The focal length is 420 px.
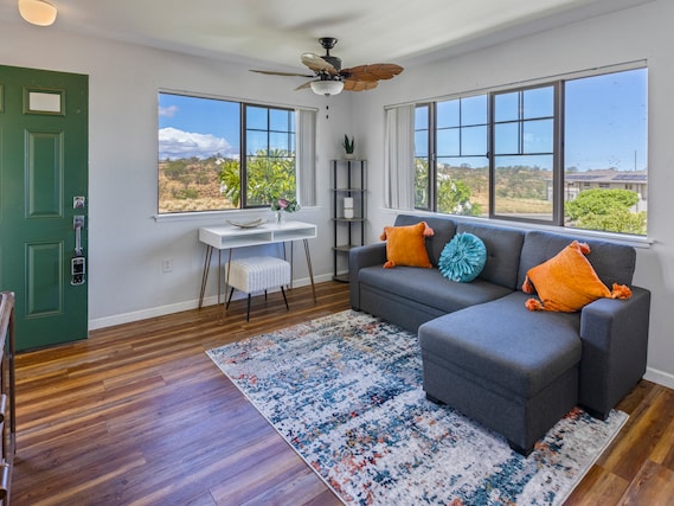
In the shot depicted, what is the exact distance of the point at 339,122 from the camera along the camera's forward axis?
5215 millimetres

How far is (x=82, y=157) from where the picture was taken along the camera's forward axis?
336 centimetres

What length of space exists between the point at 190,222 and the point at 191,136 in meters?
0.86

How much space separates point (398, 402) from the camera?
253 cm

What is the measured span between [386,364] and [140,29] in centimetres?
318

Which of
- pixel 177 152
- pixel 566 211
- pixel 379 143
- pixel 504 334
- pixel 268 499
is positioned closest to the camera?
pixel 268 499

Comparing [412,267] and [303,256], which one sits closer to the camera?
[412,267]

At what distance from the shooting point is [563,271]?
2.68 metres

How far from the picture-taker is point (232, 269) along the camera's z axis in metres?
4.07

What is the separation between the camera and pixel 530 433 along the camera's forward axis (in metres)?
2.02

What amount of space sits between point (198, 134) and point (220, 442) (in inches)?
123

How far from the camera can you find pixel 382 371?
2911 millimetres

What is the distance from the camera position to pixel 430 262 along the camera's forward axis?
3.93m

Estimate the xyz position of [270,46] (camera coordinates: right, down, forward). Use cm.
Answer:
(-59, -184, 379)

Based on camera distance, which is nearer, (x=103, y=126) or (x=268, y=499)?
(x=268, y=499)

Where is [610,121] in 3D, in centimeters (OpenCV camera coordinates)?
(199, -96, 305)

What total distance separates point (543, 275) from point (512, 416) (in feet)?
3.70

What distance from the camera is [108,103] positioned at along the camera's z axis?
11.9ft

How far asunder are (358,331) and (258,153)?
2301 mm

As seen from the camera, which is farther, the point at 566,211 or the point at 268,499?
the point at 566,211

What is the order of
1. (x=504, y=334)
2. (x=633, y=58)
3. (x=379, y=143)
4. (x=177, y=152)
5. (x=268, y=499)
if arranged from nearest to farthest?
(x=268, y=499)
(x=504, y=334)
(x=633, y=58)
(x=177, y=152)
(x=379, y=143)

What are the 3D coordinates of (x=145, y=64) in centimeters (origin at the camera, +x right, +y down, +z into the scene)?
(-170, -167, 378)

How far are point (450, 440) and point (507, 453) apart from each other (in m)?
0.27
